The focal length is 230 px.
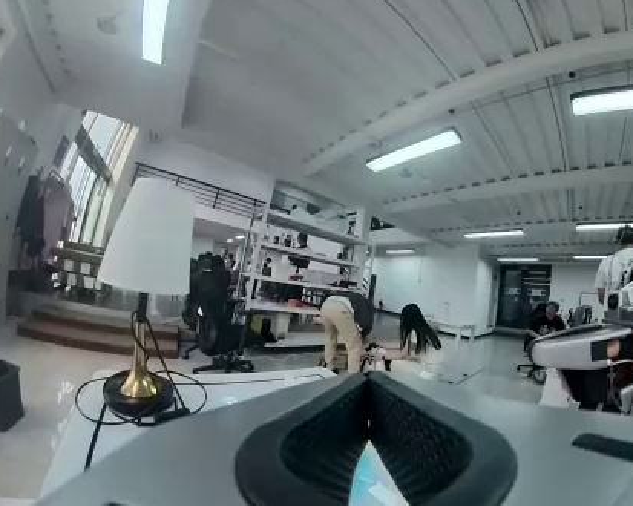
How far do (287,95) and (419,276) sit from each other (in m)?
4.682

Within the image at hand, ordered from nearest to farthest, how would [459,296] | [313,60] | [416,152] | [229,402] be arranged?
[229,402], [313,60], [416,152], [459,296]

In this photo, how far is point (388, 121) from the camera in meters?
2.164

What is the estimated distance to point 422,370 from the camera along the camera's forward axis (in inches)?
77.55

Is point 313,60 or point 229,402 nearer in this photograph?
point 229,402

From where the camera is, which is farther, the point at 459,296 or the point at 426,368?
the point at 459,296

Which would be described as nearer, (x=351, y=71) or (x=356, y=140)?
(x=351, y=71)

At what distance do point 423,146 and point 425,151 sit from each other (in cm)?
8.3

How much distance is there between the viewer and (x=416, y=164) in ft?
9.805

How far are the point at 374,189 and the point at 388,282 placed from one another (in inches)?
103.56

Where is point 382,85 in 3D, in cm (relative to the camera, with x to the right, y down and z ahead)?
(54.9, -158.3, 183.0)

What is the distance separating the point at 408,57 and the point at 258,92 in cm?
158.6

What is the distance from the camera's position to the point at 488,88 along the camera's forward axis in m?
1.272

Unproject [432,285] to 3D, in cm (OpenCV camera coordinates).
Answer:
(272.2, 78.3, 493.7)

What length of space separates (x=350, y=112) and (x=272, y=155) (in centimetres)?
159.0

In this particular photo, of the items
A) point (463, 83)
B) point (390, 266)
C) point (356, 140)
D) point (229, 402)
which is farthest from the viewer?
point (390, 266)

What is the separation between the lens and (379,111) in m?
2.189

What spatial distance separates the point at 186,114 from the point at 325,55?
81.89 inches

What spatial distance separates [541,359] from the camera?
0.141m

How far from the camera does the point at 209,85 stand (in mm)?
2217

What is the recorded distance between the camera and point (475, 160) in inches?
96.20

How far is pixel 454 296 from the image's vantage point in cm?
454.1

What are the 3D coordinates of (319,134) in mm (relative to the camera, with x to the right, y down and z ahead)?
(0, -1544, 2849)
